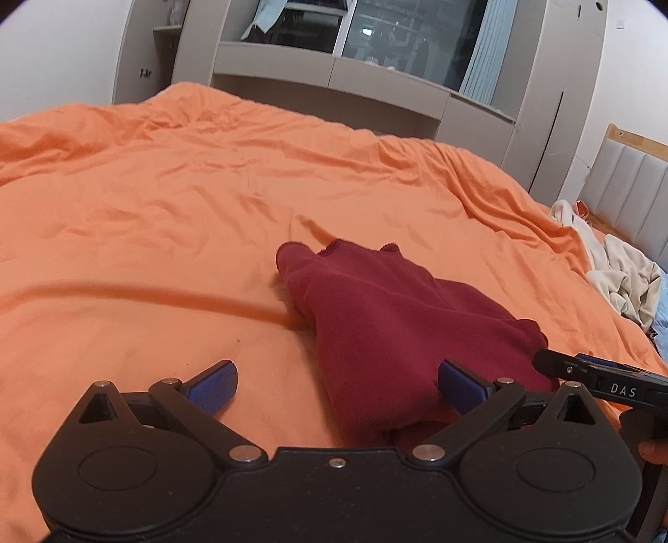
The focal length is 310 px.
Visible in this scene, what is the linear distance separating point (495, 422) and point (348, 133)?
3.261 ft

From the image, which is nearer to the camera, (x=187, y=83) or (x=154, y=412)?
(x=154, y=412)

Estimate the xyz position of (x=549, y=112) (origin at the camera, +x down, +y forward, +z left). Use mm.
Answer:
(-1141, 1438, -1376)

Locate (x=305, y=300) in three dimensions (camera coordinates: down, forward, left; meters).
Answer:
(0.009, 0.237, 0.024)

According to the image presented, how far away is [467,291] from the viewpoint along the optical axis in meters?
0.34

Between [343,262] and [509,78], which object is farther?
[509,78]

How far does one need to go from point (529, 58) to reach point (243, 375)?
2312mm

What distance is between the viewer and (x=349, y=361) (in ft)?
0.53

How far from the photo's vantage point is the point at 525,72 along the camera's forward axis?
1.38 meters

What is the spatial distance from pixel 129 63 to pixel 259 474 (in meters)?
2.17

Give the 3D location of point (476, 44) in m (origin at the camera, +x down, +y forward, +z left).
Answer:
(-1.779, 1.596, -1.019)

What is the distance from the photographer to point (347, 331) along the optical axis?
0.593 ft

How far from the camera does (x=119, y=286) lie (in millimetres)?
173

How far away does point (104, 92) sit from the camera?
1119 mm

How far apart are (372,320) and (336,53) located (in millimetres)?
2473

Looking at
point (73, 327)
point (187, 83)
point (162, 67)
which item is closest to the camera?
point (73, 327)

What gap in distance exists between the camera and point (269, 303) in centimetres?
26.3

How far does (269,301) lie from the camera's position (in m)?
0.27

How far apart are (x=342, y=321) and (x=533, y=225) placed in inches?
33.68

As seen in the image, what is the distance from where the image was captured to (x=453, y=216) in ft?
2.48

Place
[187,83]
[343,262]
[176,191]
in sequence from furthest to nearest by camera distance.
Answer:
[187,83] > [176,191] > [343,262]

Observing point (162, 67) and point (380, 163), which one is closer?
point (380, 163)

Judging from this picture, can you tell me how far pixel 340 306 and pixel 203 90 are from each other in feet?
4.02
